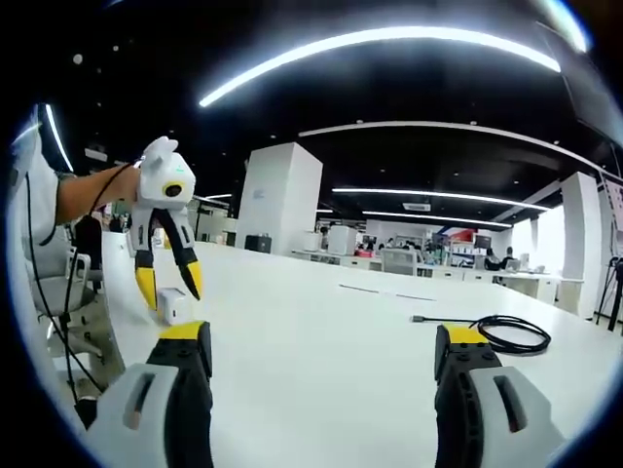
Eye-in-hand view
**Need to know the nearer one: the spot at pixel 369,133 or the spot at pixel 495,289.**
spot at pixel 495,289

**How long would a straight line from the spot at pixel 472,190 to the spot at pixel 495,289 be? Use cm. Digits only.**
446.8

**What's the distance from my viewpoint to the spot at pixel 406,389? Use cm. Digits only.**
13.1

**Distance of the spot at pixel 410,299 from the lens? Use cm. Digits only.**
48.6

**How far away from the viewer does the spot at pixel 305,369 sit? Use cm. Digits only.**
16.3

